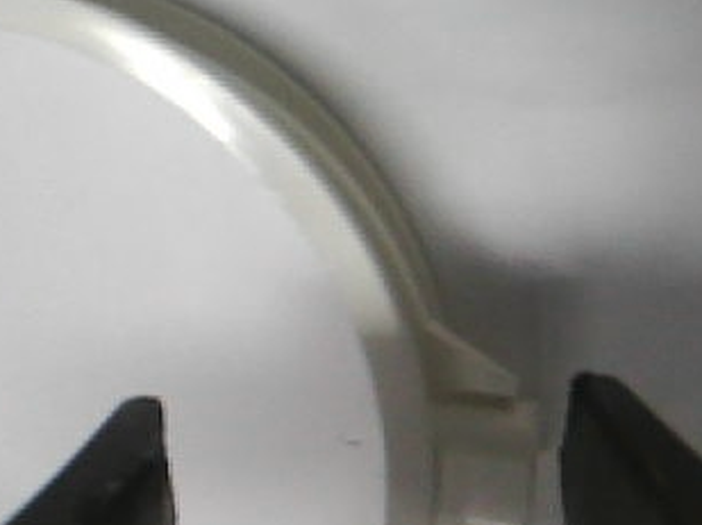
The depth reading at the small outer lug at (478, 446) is 15 cm.
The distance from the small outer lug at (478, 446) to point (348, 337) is 3 cm.
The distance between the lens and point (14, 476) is 18 cm.
